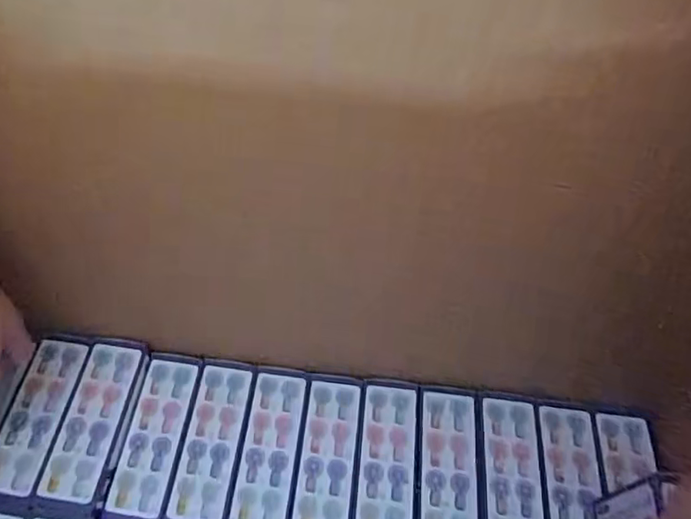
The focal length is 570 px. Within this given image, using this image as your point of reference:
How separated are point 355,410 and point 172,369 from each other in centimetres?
15.7

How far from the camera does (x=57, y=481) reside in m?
0.399

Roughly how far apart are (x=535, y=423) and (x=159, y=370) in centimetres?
31.0

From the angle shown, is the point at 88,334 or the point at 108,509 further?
the point at 88,334

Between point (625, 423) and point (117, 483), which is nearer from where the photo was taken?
point (117, 483)

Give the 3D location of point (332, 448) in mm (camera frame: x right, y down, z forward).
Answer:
(-11, 149, 444)

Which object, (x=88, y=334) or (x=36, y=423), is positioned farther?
(x=88, y=334)

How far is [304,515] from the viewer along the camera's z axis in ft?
1.362

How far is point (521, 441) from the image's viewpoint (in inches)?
17.90

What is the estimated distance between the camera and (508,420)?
18.21 inches

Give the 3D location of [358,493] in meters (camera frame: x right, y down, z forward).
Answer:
(0.010, 0.176, 0.423)

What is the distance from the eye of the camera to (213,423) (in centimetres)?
44.7

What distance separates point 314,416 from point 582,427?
21.6 centimetres

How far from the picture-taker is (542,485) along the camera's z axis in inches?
17.23

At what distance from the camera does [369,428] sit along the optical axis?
0.452m

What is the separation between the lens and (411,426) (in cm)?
45.5

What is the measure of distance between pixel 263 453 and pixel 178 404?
0.264ft

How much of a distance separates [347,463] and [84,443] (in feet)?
0.661

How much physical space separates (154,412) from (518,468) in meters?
0.289

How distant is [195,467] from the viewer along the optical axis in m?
0.426

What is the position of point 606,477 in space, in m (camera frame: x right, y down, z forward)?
(0.201, 0.169, 0.448)
